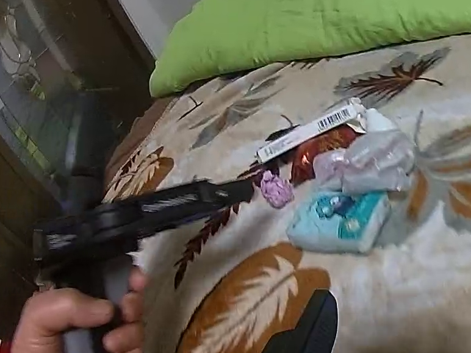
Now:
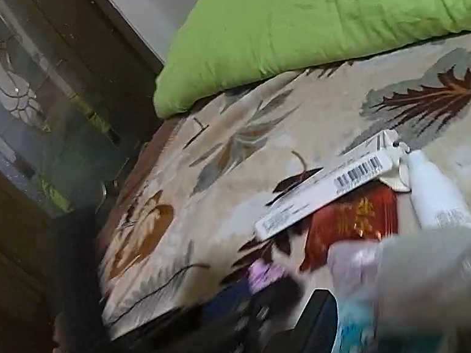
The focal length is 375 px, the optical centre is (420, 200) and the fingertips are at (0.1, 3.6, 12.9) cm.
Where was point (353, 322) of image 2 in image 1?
[326, 196]
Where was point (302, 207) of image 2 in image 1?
[294, 139]
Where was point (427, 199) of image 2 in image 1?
[377, 128]
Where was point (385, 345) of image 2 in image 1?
[346, 201]
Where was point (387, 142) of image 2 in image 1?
[354, 102]
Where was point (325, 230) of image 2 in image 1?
[310, 151]
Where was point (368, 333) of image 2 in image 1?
[335, 199]
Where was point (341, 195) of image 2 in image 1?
[321, 132]
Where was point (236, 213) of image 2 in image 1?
[234, 153]
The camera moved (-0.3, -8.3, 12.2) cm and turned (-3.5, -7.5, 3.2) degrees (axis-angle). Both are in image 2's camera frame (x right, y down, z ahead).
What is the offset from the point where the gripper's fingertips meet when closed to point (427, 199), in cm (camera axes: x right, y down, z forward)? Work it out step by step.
Match in image 1: (377, 128)
Lens distortion: small
With the camera's turn undone = (377, 128) rotated by (3.5, 7.5, -3.2) degrees = (421, 106)
Disparity in y = 106 - 199 = -93 px
Pixels from centre = 106 - 200 = -94 px
Depth = (focal length × move down - pixels from centre × move ahead) / disparity = (375 × (-8.3) - (-94) × 12.2) / (-93) = (-3112.5 - (-1146.8)) / (-93) = -1965.7 / (-93) = 21.1 cm
Right of the camera = (x - centre x) × depth / focal length = (427 - 420) × 21.1 / 375 = 0.4 cm
Down from the camera = (y - centre y) × depth / focal length = (199 - 200) × 21.1 / 375 = -0.1 cm
From the fingertips = (right, down, depth) - fingertips = (0.4, -0.1, 21.1) - (0.1, 3.6, 12.9) = (0.3, -3.7, 8.2) cm
If I closed now, would that point be between the fingertips? no
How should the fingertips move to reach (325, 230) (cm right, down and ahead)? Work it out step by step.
Match in image 1: (310, 151)
Lens distortion: small
With the camera's turn undone = (310, 151) rotated by (3.5, 7.5, -3.2) degrees = (358, 134)
Disparity in y = 134 - 230 = -96 px
Pixels from centre = 134 - 200 = -66 px
Depth = (focal length × move down - pixels from centre × move ahead) / disparity = (375 × (-8.3) - (-66) × 12.2) / (-96) = (-3112.5 - (-805.2)) / (-96) = -2307.3 / (-96) = 24.0 cm
Right of the camera = (x - centre x) × depth / focal length = (325 - 420) × 24.0 / 375 = -6.1 cm
Down from the camera = (y - centre y) × depth / focal length = (230 - 200) × 24.0 / 375 = 1.9 cm
From the fingertips = (right, down, depth) - fingertips = (-6.1, 1.9, 24.0) - (0.1, 3.6, 12.9) = (-6.2, -1.7, 11.1) cm
If I closed now, would that point be between the fingertips? no
